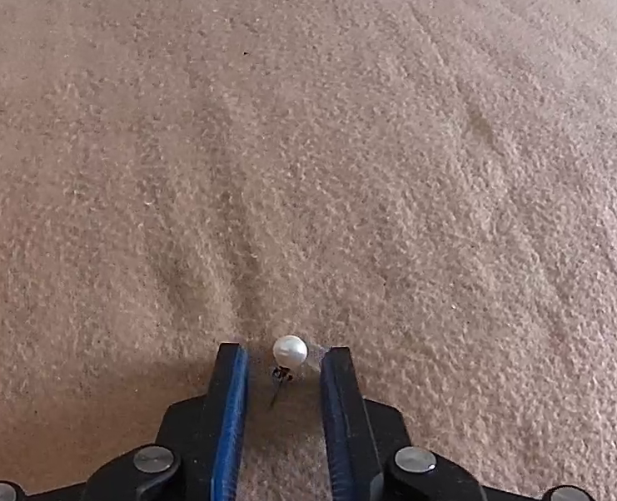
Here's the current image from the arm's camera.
(1) Estimate the distance from the camera to the spot at pixel (141,453).
Solution: 79mm
(2) Estimate the distance from the camera to the spot at pixel (63,42).
Solution: 176mm
(3) Estimate the distance from the camera to the spot at pixel (424,109).
Solution: 184mm
(4) Estimate the distance from the camera to the spot at pixel (534,236).
Solution: 161mm
(5) Estimate the distance from the camera to the spot at pixel (616,361).
Solution: 141mm
(6) Estimate the distance from the camera to the spot at pixel (164,70).
Solution: 175mm
